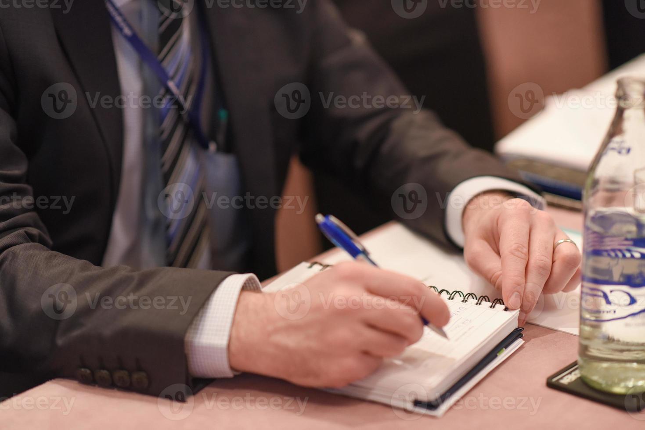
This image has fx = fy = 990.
The depth of the white dress shirt cuff at (x=216, y=329) is 60.9 centimetres.
The depth of the pen clip is 67.2 centimetres.
The depth of the blue ballpoint pen at (x=353, y=248) is 66.6 centimetres.
